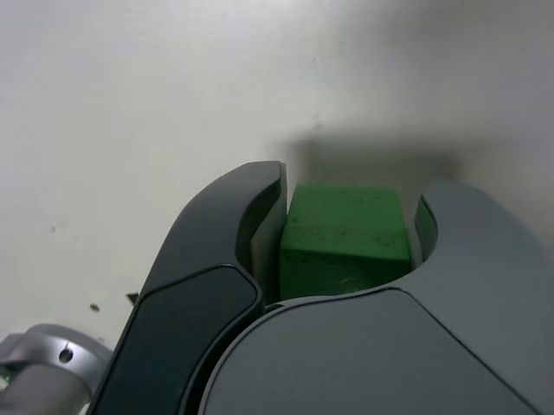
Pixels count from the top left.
For this photo, is the point at x=427, y=291 or the point at x=307, y=24 closer to the camera? Answer: the point at x=427, y=291
I need to know: is the point at x=175, y=200 nearer the camera than the point at x=486, y=99 is? True or false? Answer: false
Which of the point at x=267, y=67 and the point at x=331, y=320 is the camera farther from? Answer: the point at x=267, y=67
What is the depth value of the point at x=502, y=111? A rough figure will do. Don't use digits. Answer: one hundred forty-three millimetres
Now find how far the point at x=307, y=24 is from the point at x=175, y=200. A rough figure will do. Don't use digits. Answer: one hundred twenty-one millimetres
